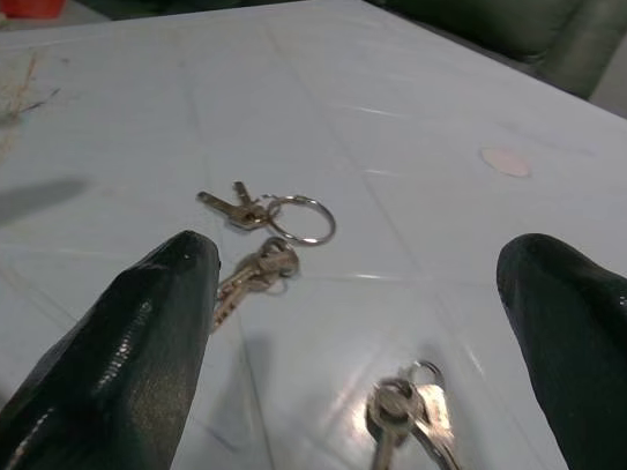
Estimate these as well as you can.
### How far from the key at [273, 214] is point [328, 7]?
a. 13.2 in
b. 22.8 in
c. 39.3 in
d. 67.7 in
b

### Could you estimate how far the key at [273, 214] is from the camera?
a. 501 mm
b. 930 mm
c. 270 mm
c

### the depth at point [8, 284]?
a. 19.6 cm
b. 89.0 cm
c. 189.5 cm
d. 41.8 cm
a

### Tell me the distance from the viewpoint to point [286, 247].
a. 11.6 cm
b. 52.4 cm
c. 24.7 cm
c

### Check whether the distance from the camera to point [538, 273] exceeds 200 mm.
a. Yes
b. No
b

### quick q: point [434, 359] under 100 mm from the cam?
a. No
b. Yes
a

